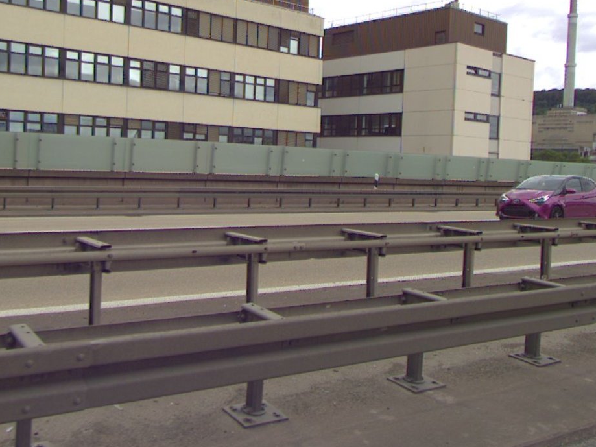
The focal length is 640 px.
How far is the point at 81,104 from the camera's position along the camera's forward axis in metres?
41.8

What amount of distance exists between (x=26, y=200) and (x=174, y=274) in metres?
12.0

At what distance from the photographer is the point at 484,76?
63.8 meters

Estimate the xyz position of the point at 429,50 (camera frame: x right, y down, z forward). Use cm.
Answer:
(1208, -1555, 6111)

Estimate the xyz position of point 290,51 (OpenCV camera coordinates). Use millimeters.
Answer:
(-736, -14457, 55586)

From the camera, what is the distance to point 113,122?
144 feet

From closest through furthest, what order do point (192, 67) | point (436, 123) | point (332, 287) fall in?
point (332, 287) < point (192, 67) < point (436, 123)

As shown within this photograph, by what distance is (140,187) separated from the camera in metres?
18.3

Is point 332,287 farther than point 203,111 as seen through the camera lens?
No

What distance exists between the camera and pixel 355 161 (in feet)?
83.7

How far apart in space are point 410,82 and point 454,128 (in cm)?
601

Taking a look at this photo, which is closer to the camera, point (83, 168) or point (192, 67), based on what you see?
point (83, 168)

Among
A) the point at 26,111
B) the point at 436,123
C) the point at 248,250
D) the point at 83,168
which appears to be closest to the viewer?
the point at 248,250

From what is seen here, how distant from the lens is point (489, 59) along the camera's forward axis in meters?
64.5

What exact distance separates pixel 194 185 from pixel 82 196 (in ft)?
11.2

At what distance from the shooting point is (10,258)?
12.7 feet

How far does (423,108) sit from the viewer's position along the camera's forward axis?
2439 inches

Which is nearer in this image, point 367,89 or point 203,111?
point 203,111

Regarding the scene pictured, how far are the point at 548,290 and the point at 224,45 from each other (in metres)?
48.3

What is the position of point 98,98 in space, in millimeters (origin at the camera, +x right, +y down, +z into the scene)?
(-13870, -8302, 42646)

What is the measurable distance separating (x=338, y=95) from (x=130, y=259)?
215ft

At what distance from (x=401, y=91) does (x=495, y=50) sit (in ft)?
34.2

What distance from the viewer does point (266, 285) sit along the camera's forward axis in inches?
270
